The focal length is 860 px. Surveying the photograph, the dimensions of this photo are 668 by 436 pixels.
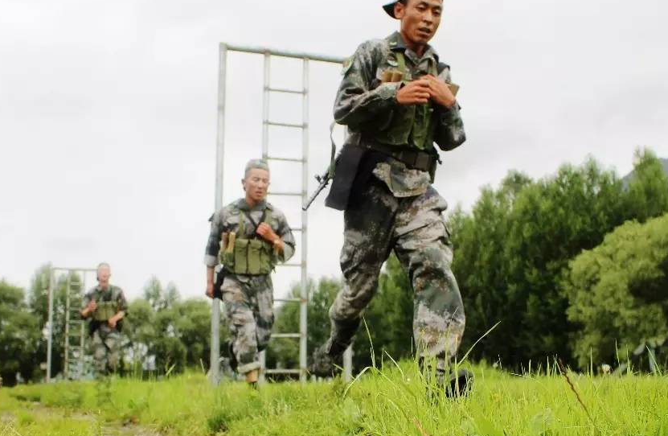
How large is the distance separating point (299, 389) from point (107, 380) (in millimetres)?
4950

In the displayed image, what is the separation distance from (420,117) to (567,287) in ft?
99.0

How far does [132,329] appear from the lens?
74.5 metres

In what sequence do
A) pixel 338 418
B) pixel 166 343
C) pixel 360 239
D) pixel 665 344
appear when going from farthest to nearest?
1. pixel 166 343
2. pixel 665 344
3. pixel 360 239
4. pixel 338 418

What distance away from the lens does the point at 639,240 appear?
1173 inches

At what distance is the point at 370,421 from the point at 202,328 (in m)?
69.5

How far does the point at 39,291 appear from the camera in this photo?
81335 mm

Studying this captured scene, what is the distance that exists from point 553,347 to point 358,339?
51.5 ft

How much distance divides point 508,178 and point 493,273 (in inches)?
382

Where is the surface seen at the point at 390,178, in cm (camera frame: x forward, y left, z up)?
(485, -32, 22)

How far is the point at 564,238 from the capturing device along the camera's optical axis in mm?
36698

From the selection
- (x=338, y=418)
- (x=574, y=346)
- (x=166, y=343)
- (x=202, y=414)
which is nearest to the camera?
(x=338, y=418)

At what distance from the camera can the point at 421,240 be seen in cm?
480

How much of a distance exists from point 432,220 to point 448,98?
69cm

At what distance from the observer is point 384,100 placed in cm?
473

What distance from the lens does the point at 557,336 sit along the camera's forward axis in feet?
117

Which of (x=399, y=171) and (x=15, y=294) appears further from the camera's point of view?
(x=15, y=294)

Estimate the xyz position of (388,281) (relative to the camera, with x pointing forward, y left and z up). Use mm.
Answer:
(42548, -2725, -3137)

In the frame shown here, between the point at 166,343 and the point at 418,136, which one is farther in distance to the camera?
the point at 166,343

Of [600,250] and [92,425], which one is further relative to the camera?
[600,250]

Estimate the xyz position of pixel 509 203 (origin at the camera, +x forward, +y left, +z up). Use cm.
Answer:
(4340, -896, 72)

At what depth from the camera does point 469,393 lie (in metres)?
3.83

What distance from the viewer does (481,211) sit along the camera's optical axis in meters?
41.9
